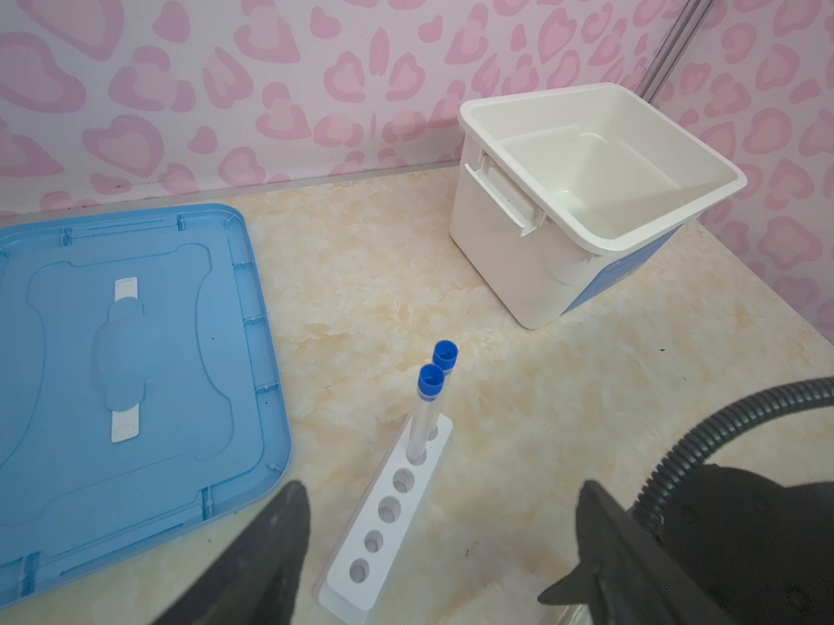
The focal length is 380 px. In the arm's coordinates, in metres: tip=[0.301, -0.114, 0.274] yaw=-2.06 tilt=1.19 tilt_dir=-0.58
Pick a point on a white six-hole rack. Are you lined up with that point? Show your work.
White six-hole rack: pixel (386, 517)
Spot straight below the gripper: (366, 589)
Offset right in the image: about 0.011 m
Offset up in the image: about 0.042 m
Image right, in the arm's axes = (cos(yaw), sin(yaw)) = (cos(-2.06), sin(-2.06)) = (-0.470, -0.883)
Image up, in the arm's axes = (-sin(yaw), cos(yaw)) = (0.883, -0.470)
Move = offset right * image right + offset up * image up = 0.011 * (-0.470, -0.883) + 0.042 * (0.883, -0.470) = (0.032, -0.029) m
Target = tip + move = (0.301, -0.114) + (0.032, -0.029) = (0.333, -0.143) m
Distance to move = sqrt(0.032^2 + (-0.029)^2) = 0.043 m
Lined up (within 0.02 m)? 0.043 >= 0.02, so no
